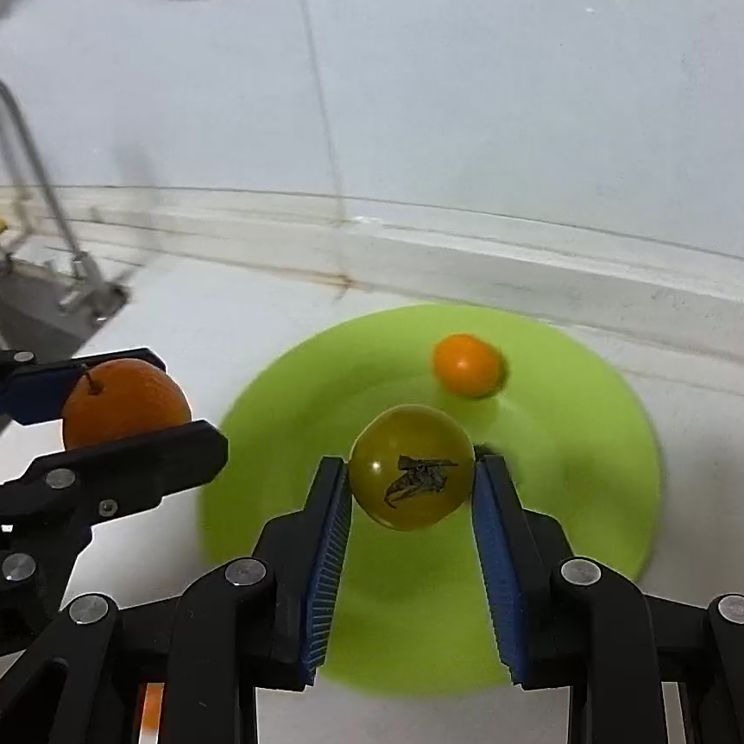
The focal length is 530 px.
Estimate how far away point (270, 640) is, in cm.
6.5
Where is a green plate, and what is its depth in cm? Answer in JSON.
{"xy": [573, 434], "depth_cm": 24.9}
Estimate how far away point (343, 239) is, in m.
0.361
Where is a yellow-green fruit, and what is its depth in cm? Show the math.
Location: (410, 461)
Opposite edges: (362, 506), (461, 427)
Apparent size = sqrt((461 - 362)^2 + (506 - 427)^2) = 127 px
True size: about 2.8 cm
Distance from the camera = focal length * true size / apparent size = 530 * 2.8 / 127 = 11.7 cm
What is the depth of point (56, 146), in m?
0.454
